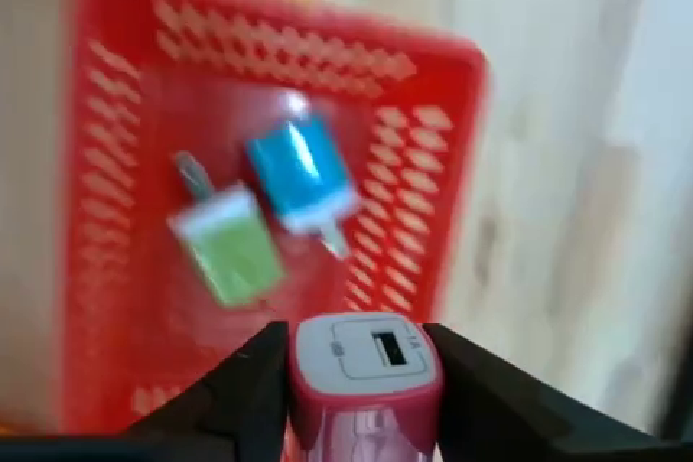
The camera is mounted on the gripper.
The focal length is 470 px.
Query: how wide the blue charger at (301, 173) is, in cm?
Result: Roughly 2.9 centimetres.
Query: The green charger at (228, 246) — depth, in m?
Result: Roughly 0.157 metres.
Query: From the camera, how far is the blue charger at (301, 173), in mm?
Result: Roughly 158 millimetres.
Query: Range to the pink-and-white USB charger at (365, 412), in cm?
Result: Roughly 8.1 centimetres.
